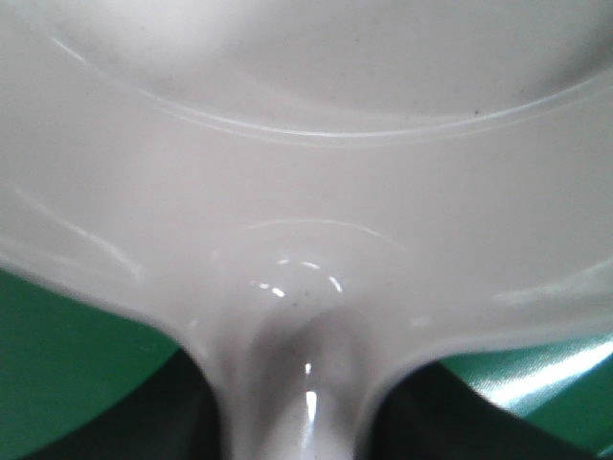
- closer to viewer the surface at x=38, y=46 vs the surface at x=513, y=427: the surface at x=513, y=427
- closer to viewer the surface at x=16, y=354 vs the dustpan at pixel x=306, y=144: the dustpan at pixel x=306, y=144
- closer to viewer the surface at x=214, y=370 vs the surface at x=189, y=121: the surface at x=214, y=370
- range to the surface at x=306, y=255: 4 inches
